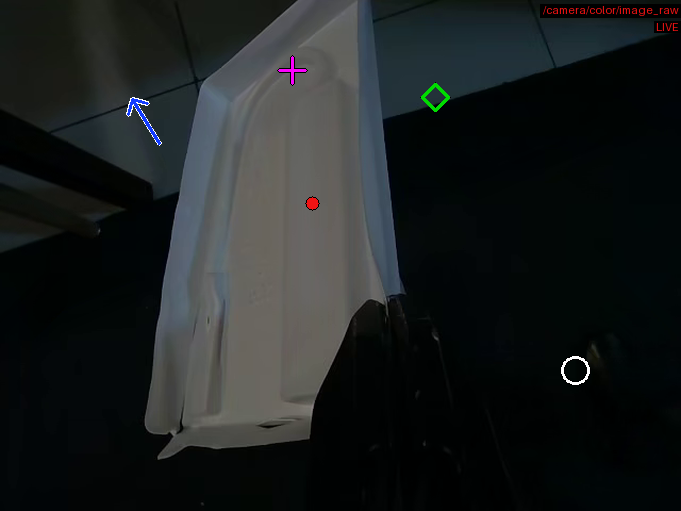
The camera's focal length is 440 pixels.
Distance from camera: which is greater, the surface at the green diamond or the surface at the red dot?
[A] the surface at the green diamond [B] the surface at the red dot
A
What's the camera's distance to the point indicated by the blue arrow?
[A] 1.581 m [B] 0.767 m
B
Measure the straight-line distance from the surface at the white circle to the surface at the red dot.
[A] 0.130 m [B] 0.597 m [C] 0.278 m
B
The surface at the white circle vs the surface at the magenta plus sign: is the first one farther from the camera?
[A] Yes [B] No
A
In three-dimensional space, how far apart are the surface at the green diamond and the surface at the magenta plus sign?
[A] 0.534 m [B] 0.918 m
A
